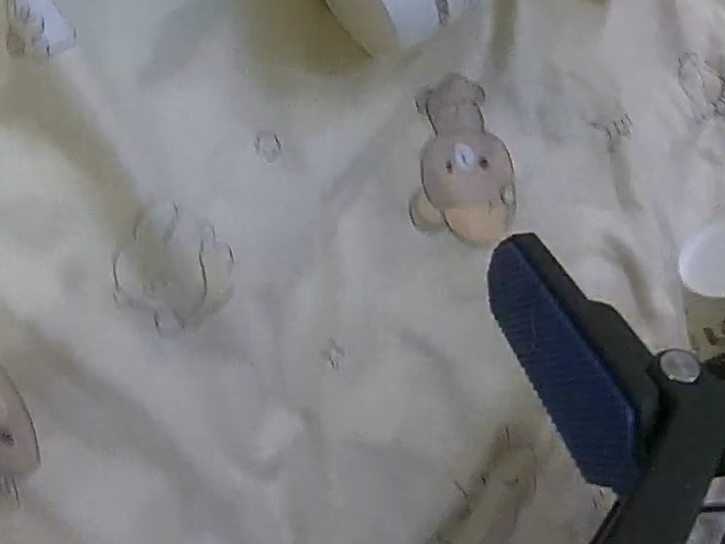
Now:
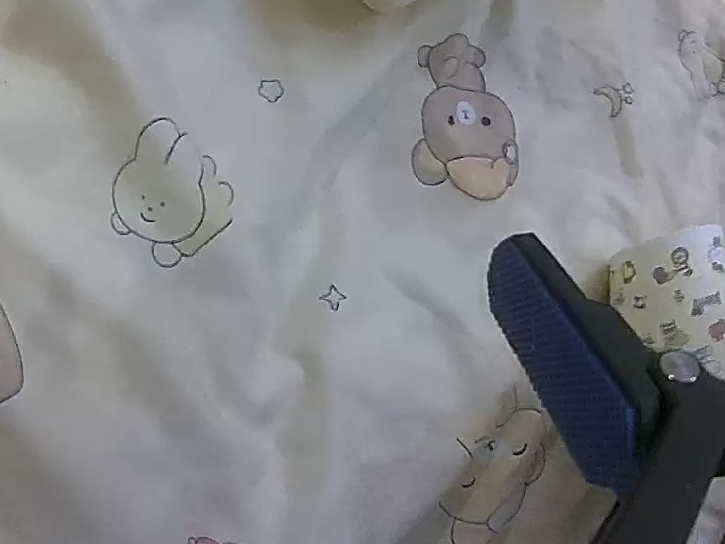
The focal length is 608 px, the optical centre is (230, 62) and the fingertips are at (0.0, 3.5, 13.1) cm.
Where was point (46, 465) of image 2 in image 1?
[68, 529]
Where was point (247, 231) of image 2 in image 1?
[248, 293]
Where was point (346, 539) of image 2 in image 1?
out of view
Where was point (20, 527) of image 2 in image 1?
out of view
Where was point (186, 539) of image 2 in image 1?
out of view
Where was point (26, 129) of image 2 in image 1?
[22, 208]
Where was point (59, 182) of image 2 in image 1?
[59, 259]
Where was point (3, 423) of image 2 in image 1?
[25, 496]
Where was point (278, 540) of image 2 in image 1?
out of view
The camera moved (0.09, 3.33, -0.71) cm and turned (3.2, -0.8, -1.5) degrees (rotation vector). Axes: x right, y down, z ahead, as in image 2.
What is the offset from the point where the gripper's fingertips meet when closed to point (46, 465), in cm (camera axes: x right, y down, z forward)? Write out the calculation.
Same point in image 1: (68, 529)
Lens distortion: too large to triangulate
Depth: about 13.7 cm
Right of the camera: about -5.2 cm
Down from the camera: about 11.3 cm
From the fingertips = (right, down, depth) - fingertips = (-5.2, 11.3, 13.7) - (0.0, 3.5, 13.1) = (-5.2, 7.8, 0.6) cm
Between the fingers? no
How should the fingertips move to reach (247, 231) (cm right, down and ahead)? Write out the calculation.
Same point in image 1: (248, 293)
Lens distortion: too large to triangulate
Depth: about 20.1 cm
Right of the camera = (x - centre x) * depth / focal length = (247 - 230) * 20.1 / 608 = 0.6 cm
Down from the camera = (y - centre y) * depth / focal length = (231 - 62) * 20.1 / 608 = 5.6 cm
From the fingertips = (right, down, depth) - fingertips = (0.6, 5.6, 20.1) - (0.0, 3.5, 13.1) = (0.6, 2.1, 7.0) cm
Between the fingers? no
